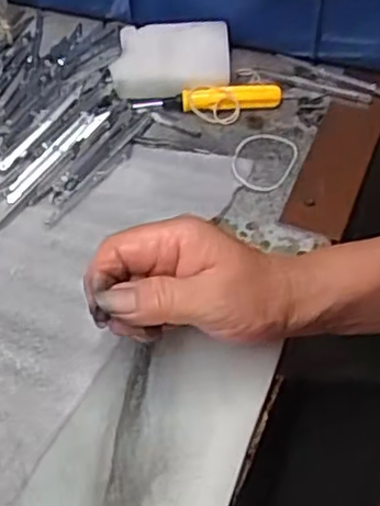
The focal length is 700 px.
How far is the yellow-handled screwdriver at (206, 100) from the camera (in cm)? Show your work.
Edges: (130, 104), (283, 94)
Physical span across the view ≈ 11.0 cm
Span in pixels = √((283 - 130)² + (104 - 94)²) = 153 px
Depth = focal length × physical span / span in pixels = 700 × 11.0 / 153 = 50.3 cm
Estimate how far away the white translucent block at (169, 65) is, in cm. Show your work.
Edges: (109, 67), (230, 59)
Physical span across the view ≈ 9.1 cm
Span in pixels = √((230 - 109)² + (67 - 59)²) = 121 px
Depth = focal length × physical span / span in pixels = 700 × 9.1 / 121 = 52.6 cm
